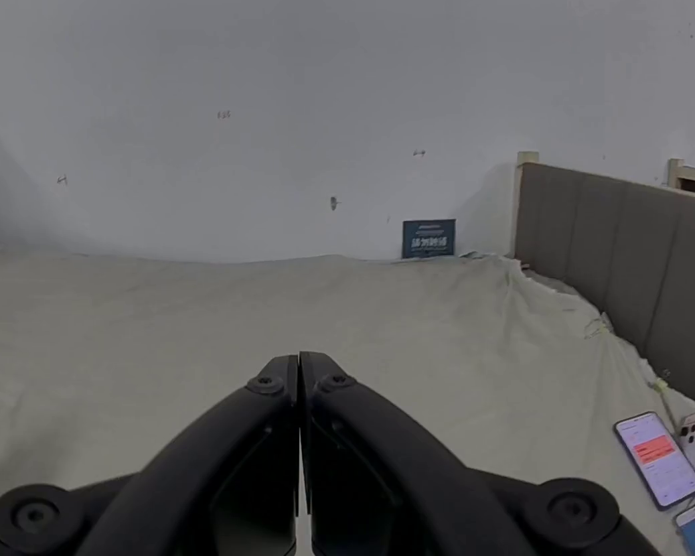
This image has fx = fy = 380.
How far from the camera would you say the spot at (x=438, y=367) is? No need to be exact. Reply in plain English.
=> That's 64 cm.
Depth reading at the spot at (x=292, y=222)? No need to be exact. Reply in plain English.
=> Close to 118 cm.
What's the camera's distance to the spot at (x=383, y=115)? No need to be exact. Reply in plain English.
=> The camera is 108 cm from the spot at (x=383, y=115).
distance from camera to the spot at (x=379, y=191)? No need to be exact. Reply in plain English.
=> 116 cm, roughly.
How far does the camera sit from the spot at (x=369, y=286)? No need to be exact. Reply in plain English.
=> It's 98 cm away.
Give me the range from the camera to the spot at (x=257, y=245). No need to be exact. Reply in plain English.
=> Close to 120 cm.
